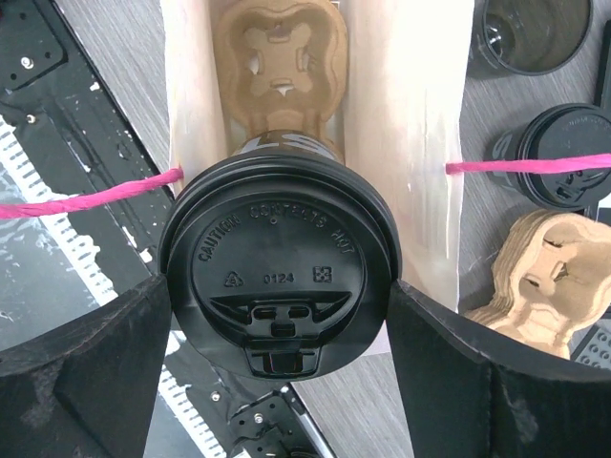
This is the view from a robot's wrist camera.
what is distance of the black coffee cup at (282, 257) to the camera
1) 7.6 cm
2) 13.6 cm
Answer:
2) 13.6 cm
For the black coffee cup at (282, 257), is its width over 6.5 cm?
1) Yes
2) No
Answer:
1) Yes
